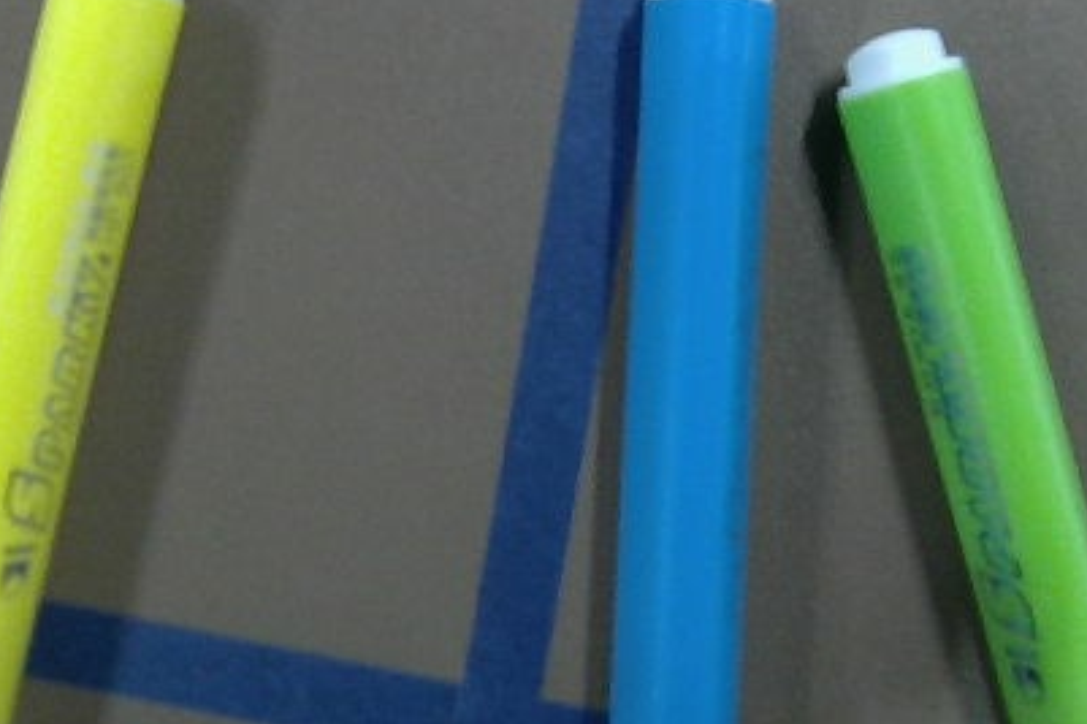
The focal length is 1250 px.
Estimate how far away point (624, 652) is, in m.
0.146
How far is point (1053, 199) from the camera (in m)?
0.159
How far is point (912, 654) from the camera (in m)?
0.157
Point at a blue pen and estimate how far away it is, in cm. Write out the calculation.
Position in the image: (711, 9)
Opposite edges: (624, 400), (749, 406)
Span in the image = sqrt((749 - 624)^2 + (406 - 400)^2) = 125 px
True span: about 1.4 cm
Distance = focal length * true span / span in the image = 1250 * 1.4 / 125 = 14.0 cm
